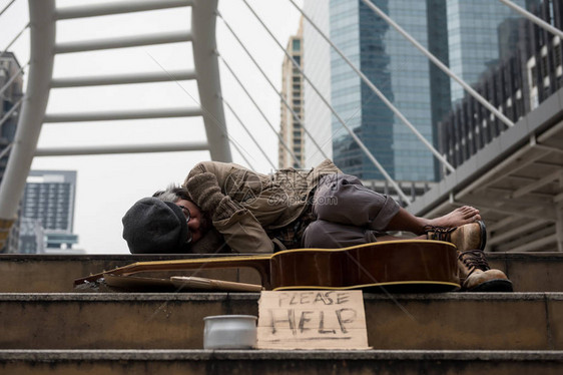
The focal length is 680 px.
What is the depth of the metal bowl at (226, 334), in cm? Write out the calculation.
Edge pixels: (203, 332), (257, 332)
True size ≈ 15.8 cm
Size in pixels = 257 - 203 = 54 px
Distance from the camera = focal length · true size / size in pixels = 680 · 15.8 / 54 = 199.0 cm
